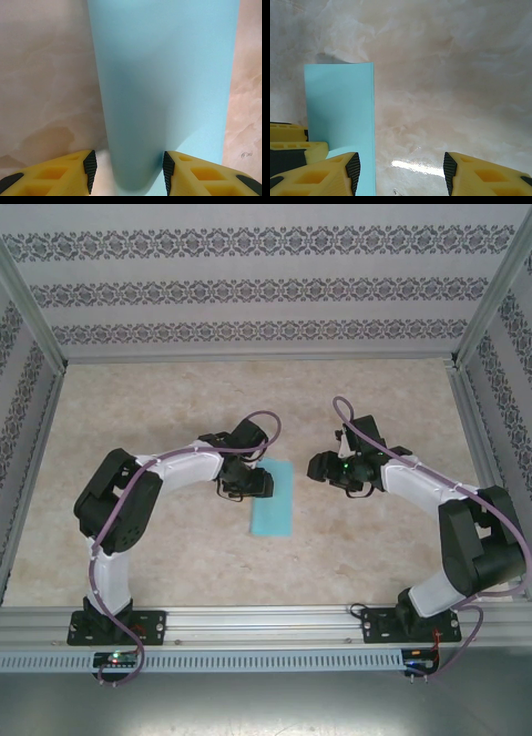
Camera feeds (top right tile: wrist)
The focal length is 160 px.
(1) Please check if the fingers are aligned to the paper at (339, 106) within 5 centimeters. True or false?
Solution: false
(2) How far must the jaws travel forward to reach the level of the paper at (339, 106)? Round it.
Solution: 10 centimeters
